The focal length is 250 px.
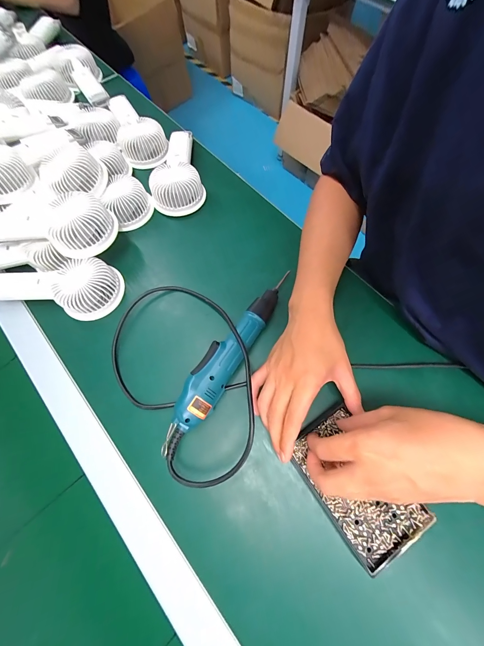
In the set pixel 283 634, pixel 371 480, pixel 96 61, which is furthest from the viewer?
pixel 96 61

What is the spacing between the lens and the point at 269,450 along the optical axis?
30.7cm

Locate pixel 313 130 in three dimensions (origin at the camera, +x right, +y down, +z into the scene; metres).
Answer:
(0.351, -0.942, 1.233)

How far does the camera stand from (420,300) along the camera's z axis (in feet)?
0.975

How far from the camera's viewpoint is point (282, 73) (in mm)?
1418

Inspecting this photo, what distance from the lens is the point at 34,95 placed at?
0.479 metres

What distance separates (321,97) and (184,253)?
1071 millimetres

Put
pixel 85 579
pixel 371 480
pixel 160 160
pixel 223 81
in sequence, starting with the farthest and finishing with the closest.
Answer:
pixel 223 81 → pixel 160 160 → pixel 85 579 → pixel 371 480

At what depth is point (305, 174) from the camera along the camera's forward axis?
1313 mm

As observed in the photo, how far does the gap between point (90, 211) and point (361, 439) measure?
0.412 meters

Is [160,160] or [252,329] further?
[160,160]

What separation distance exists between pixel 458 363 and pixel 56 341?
53.6 cm

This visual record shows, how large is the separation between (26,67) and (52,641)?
0.898 meters

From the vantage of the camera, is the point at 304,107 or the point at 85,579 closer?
the point at 85,579

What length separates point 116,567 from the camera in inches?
12.30

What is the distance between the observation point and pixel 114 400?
1.122 feet

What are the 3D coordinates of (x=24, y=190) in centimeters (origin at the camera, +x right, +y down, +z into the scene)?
(-32.3, -19.9, 38.4)

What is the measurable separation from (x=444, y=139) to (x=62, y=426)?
1.609 feet

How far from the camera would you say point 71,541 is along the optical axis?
325 millimetres

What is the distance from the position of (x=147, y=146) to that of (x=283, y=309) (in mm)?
368

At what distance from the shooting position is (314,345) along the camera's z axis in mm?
280

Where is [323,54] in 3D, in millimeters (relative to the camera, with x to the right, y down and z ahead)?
(307, -1009, 943)
